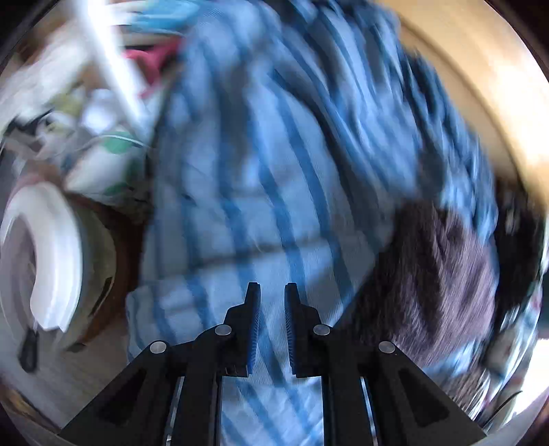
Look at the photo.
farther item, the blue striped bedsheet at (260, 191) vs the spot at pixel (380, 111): the spot at pixel (380, 111)
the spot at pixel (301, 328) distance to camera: 7.9 cm
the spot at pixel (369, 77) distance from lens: 19.9 cm
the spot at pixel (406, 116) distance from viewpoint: 22.9 cm
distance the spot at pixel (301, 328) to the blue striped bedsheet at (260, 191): 13.6 cm
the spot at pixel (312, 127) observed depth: 19.8 cm
